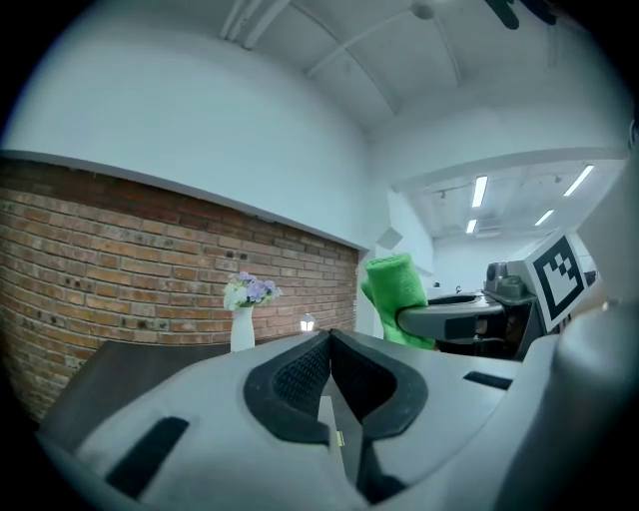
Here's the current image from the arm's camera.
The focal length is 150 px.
Work out how far the surface at column 337, row 215 is from the camera's viewpoint. [centimeters] 106.9 cm.
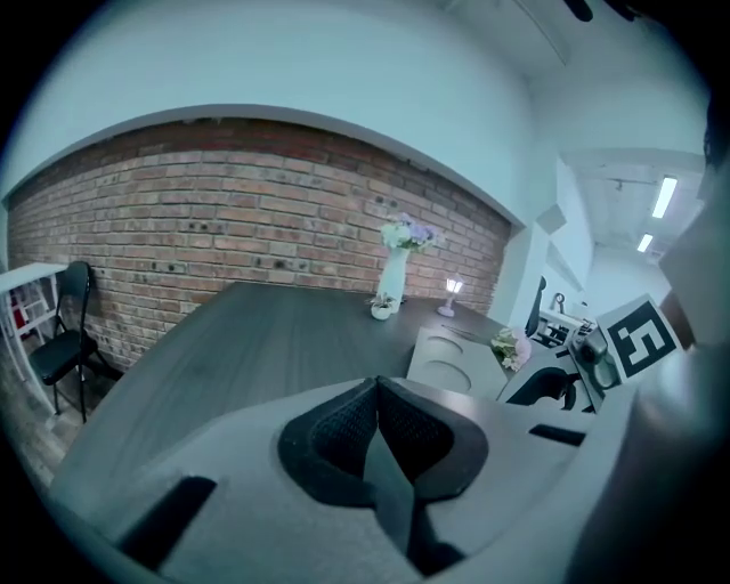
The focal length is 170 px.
Work out how far the surface at column 424, row 365 is from the camera's viewpoint. [centimeters] 26.1 cm.
